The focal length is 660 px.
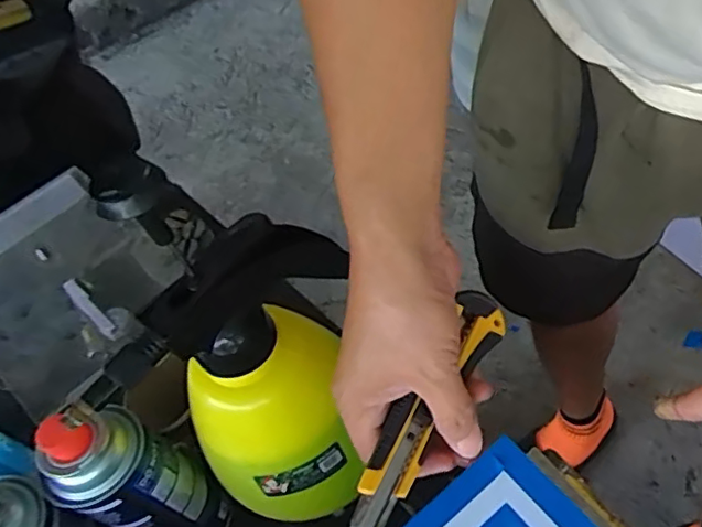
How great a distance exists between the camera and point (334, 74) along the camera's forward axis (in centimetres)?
33.8

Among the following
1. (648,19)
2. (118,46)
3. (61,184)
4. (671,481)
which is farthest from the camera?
(118,46)

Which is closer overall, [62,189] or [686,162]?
[686,162]

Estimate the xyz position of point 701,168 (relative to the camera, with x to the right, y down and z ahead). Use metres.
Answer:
(0.236, -0.065, 0.414)

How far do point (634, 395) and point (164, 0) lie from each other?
1.680 metres

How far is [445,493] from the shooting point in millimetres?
363

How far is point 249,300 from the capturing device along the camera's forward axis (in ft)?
1.312

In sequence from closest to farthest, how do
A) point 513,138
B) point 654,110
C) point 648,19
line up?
point 648,19, point 654,110, point 513,138

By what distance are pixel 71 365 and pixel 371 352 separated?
1.416 ft

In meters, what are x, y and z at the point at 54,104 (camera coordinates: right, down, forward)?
(-0.305, -0.167, 0.769)

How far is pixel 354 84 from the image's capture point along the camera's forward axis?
1.106 feet

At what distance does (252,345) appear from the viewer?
0.409 meters

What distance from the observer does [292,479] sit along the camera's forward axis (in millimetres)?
456

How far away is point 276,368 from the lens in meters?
0.427

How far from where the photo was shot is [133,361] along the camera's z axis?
0.369 m

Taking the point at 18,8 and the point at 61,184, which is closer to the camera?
the point at 61,184

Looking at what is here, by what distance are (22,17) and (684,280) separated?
1125mm

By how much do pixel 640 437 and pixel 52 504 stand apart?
93.7 cm

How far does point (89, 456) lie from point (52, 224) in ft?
1.020

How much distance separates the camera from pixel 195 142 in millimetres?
1733

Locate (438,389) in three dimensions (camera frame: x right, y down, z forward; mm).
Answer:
(47, 66, 339)

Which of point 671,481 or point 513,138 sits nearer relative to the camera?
point 513,138

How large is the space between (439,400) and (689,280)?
3.465 feet
